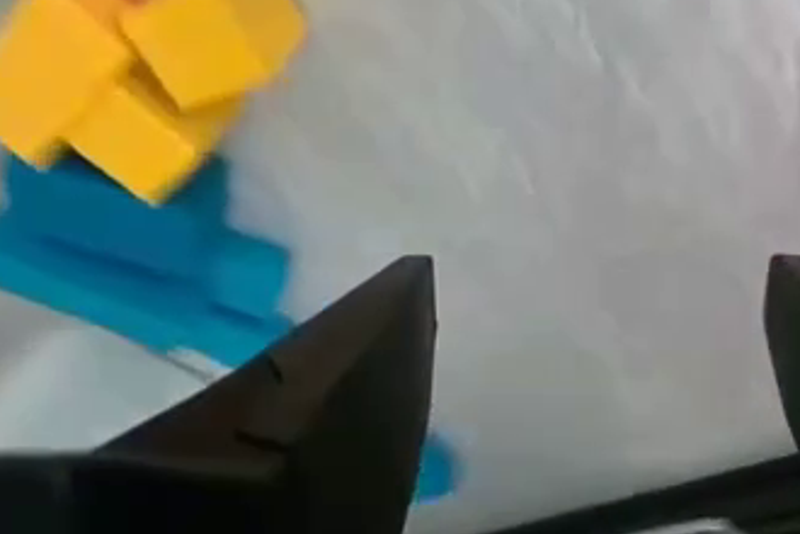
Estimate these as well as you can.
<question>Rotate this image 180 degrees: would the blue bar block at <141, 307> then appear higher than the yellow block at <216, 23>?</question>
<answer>yes</answer>
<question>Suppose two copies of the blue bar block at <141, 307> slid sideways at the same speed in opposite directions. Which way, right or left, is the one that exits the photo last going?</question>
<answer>right</answer>
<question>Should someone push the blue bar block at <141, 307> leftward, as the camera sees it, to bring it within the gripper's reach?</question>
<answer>no</answer>
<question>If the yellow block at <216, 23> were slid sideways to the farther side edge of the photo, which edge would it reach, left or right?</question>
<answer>right</answer>
